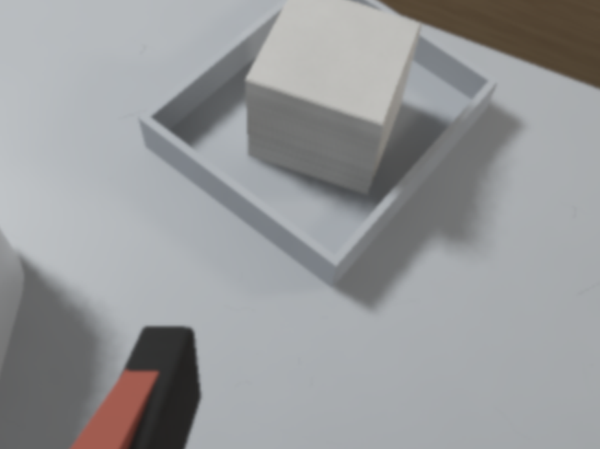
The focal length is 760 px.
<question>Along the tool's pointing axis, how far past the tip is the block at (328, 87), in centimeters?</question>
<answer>17 cm</answer>
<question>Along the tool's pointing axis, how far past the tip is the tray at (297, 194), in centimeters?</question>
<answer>18 cm</answer>
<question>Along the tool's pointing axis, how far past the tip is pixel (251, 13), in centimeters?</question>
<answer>26 cm</answer>
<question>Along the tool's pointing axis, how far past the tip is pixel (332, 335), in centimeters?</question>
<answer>14 cm</answer>
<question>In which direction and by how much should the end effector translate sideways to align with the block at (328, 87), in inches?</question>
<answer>1 in left</answer>
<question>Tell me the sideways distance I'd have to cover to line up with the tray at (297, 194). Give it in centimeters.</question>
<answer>4 cm left</answer>
